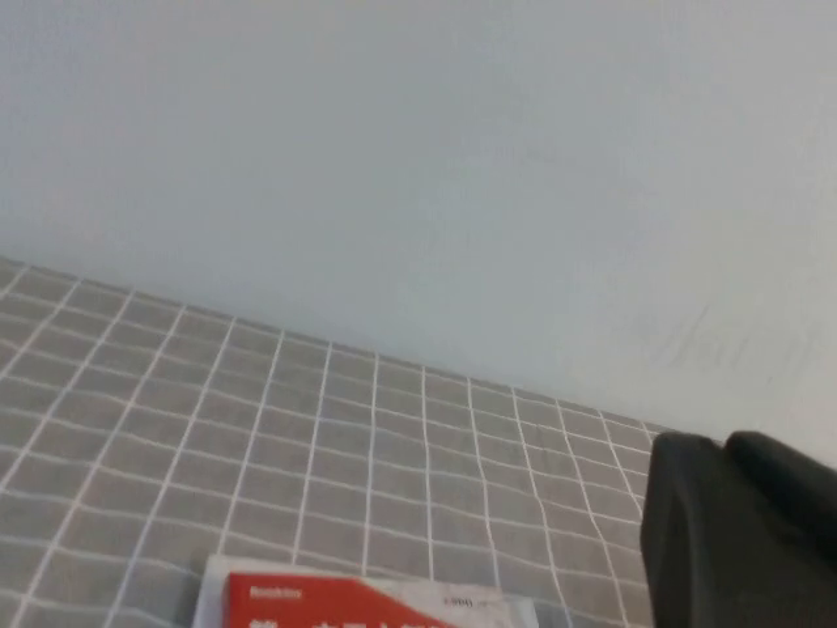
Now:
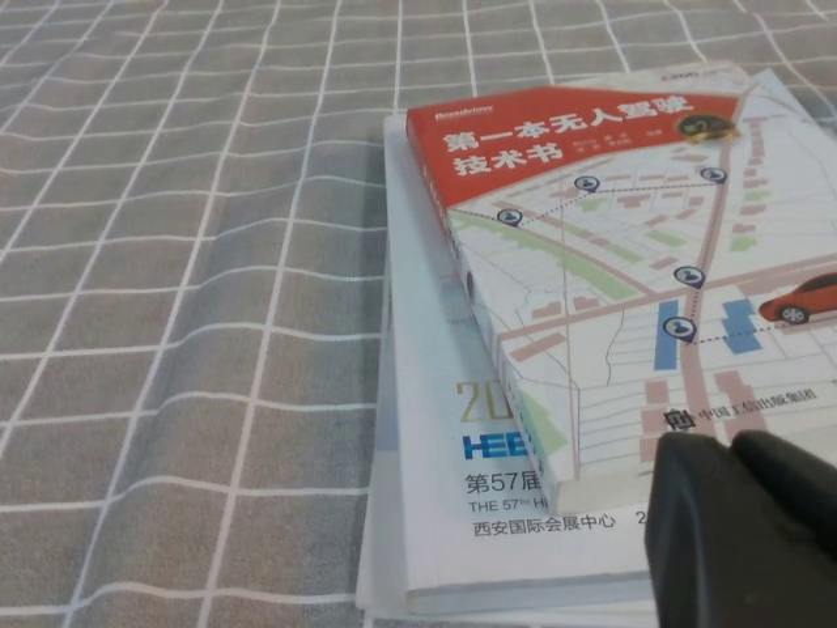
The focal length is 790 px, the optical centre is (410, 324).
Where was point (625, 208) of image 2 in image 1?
out of view
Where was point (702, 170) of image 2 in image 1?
out of view
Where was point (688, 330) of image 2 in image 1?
out of view
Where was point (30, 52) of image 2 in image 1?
out of view
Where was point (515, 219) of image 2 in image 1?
out of view
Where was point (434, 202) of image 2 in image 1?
out of view
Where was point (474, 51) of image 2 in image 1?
[312, 471]
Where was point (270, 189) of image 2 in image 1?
[82, 607]
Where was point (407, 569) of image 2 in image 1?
out of view
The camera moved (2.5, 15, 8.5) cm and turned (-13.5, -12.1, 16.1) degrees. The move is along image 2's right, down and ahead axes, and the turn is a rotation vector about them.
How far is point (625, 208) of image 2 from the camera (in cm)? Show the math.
Same point in image 1: out of view, so can't triangulate
Depth by eye ~ 32.2 cm
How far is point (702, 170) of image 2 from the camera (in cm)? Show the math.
Same point in image 1: out of view, so can't triangulate
Depth by eye ~ 33.7 cm
